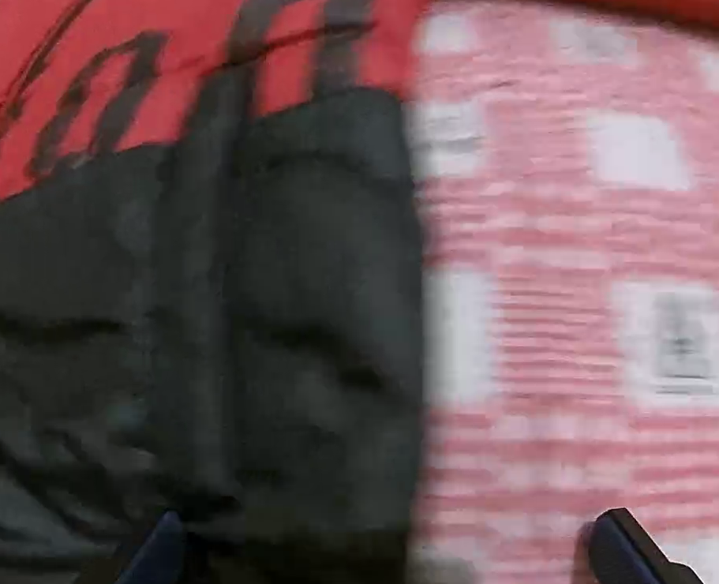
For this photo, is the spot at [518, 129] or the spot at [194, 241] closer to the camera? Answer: spot at [194, 241]
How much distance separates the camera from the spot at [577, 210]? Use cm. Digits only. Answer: 15.6
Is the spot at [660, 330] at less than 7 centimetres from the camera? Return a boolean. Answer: false
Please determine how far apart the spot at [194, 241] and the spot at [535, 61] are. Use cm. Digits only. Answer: 16.8
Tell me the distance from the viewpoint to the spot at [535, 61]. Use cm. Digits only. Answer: 19.6
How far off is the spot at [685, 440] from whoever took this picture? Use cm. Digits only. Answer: 11.6
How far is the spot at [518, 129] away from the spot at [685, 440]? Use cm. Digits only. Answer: 12.9
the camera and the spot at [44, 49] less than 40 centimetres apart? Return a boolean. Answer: true
